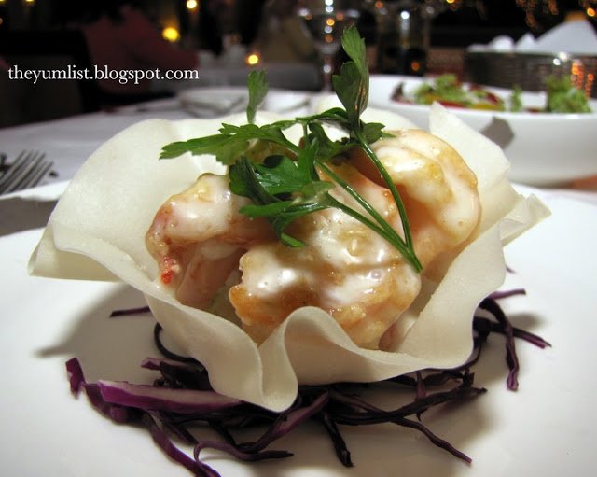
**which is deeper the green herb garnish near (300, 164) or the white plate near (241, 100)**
white plate

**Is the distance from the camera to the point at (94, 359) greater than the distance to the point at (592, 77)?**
nope

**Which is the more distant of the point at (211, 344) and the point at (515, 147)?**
point at (515, 147)

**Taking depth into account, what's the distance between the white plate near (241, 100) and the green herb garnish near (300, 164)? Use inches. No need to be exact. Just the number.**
17

